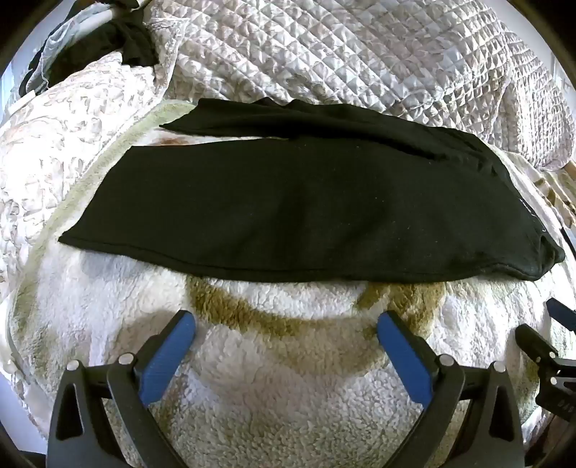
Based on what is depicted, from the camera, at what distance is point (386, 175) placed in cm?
18.1

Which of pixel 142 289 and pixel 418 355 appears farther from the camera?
pixel 142 289

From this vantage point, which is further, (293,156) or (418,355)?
(293,156)

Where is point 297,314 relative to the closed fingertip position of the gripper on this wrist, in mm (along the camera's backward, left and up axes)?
(18, -7, 0)

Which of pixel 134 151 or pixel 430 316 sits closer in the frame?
pixel 430 316

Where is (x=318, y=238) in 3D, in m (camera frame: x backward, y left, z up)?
(-0.138, -0.022, 0.006)

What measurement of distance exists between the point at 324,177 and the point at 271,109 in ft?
0.540

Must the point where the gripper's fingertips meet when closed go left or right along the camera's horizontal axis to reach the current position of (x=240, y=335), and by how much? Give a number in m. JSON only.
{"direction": "left", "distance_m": 0.022}

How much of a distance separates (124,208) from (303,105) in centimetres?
30.9

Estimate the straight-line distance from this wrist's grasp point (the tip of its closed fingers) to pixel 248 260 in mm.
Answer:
34

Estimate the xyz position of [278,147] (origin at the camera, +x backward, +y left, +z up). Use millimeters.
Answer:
(-217, 6, 106)

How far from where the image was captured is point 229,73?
317 millimetres

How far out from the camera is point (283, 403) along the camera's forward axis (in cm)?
8.0

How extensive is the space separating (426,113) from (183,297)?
0.540 metres

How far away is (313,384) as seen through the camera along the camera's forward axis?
87 mm

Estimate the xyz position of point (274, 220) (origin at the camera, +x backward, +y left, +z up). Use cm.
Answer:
(-15.0, 0.7, 1.8)

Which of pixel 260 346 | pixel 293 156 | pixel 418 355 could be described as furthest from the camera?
pixel 293 156

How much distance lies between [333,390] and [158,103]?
0.483 metres

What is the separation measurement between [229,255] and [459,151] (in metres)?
0.378

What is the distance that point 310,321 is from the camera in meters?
0.110

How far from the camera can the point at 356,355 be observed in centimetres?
9.6

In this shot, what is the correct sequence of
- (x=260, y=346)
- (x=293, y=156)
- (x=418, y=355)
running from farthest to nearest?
(x=293, y=156)
(x=260, y=346)
(x=418, y=355)

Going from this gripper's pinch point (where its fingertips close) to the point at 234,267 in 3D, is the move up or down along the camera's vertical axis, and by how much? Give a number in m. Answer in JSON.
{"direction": "up", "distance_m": 0.023}

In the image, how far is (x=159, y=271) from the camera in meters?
0.123

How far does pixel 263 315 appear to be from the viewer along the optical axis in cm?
11.1

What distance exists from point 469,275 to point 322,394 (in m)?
0.133

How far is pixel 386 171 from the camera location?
0.607 ft
